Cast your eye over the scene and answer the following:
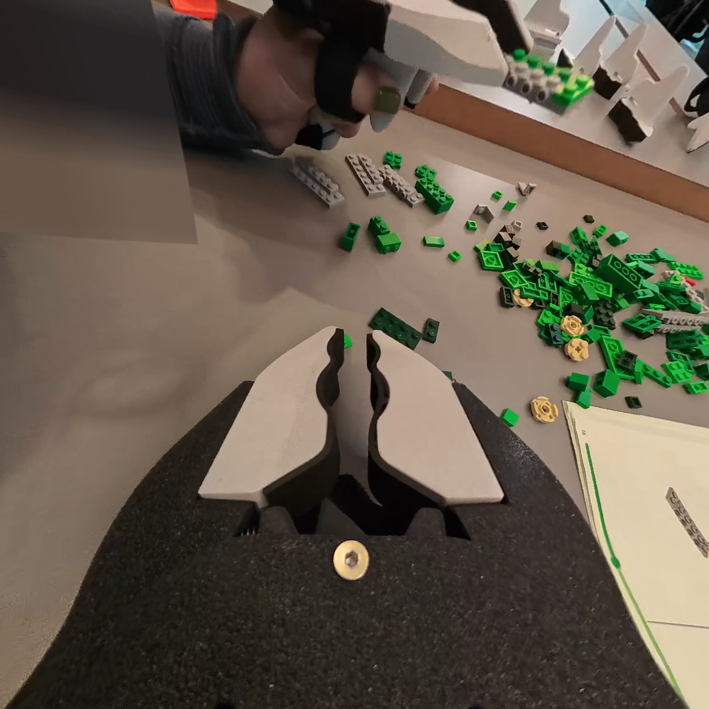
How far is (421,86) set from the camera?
17.3 cm

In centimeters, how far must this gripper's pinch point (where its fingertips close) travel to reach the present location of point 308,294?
6.0

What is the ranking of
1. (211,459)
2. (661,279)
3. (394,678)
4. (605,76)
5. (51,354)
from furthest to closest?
(605,76), (661,279), (51,354), (211,459), (394,678)

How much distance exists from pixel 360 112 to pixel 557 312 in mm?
190

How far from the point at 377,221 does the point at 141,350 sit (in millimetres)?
169

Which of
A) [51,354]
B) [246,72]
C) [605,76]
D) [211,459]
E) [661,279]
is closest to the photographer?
[211,459]

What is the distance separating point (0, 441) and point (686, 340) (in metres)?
0.421

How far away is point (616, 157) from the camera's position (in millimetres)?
317

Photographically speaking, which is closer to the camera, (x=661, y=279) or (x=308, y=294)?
(x=308, y=294)

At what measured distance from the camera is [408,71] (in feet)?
0.481

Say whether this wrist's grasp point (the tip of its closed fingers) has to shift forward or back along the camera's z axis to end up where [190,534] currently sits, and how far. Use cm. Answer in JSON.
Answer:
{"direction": "back", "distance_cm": 8.7}

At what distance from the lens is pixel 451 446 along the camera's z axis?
2.91 inches

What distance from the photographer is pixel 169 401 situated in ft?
0.469

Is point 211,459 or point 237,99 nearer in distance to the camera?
point 211,459

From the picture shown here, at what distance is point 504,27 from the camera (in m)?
0.134

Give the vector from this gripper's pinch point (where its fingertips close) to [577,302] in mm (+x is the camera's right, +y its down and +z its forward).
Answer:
(173, -31, 88)

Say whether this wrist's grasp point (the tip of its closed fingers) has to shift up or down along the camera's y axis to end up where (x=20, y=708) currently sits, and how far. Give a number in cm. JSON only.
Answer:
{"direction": "down", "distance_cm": 5.5}

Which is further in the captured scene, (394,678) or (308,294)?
(308,294)

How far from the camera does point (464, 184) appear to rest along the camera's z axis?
0.280 meters

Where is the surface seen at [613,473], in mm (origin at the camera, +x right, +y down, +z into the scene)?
(153, 70, 175)

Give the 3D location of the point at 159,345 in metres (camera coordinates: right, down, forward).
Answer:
(-0.101, -0.005, 0.153)

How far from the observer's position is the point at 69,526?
11.5 centimetres

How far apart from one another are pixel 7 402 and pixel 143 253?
0.096 meters

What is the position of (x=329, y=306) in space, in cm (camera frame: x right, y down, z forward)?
(-1.6, -3.0, 18.7)

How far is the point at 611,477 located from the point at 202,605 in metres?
0.218

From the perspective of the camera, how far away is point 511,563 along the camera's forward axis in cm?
4.9

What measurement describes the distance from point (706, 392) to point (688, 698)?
7.62 inches
